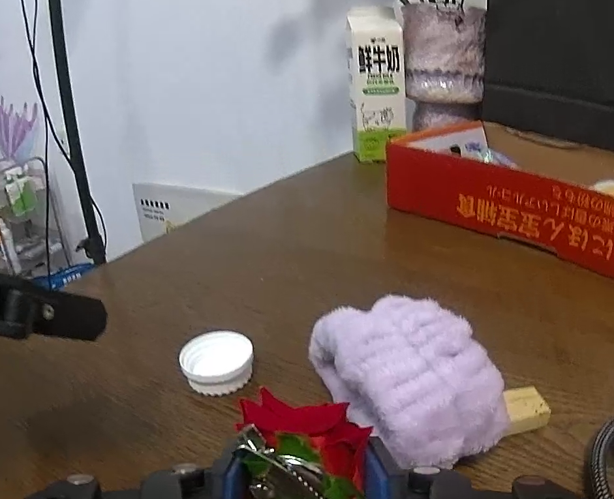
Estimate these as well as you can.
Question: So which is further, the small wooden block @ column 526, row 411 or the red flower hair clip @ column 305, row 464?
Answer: the small wooden block

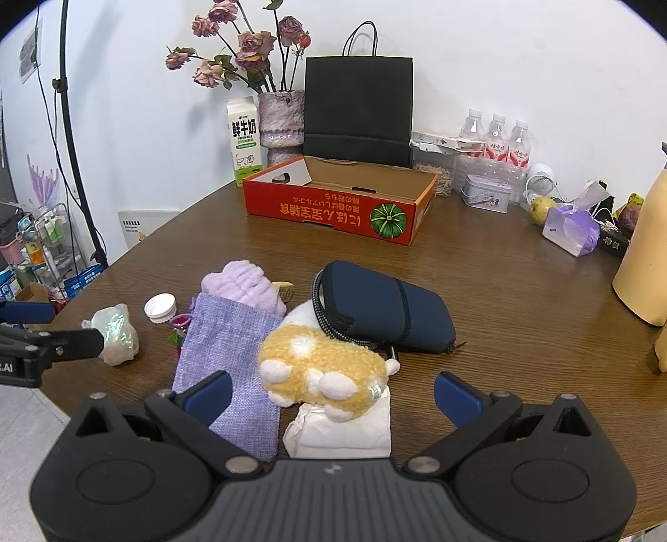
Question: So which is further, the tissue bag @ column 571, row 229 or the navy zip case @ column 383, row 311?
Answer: the tissue bag

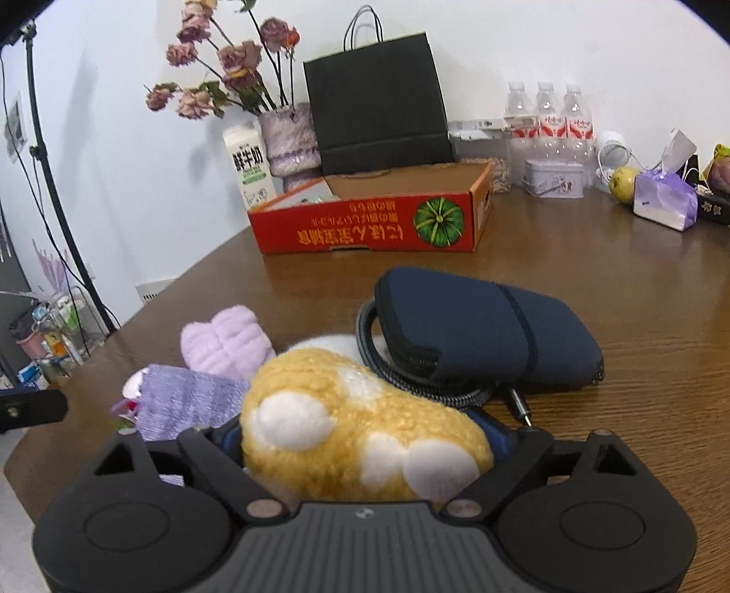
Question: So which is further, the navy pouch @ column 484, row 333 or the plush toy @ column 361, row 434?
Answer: the navy pouch

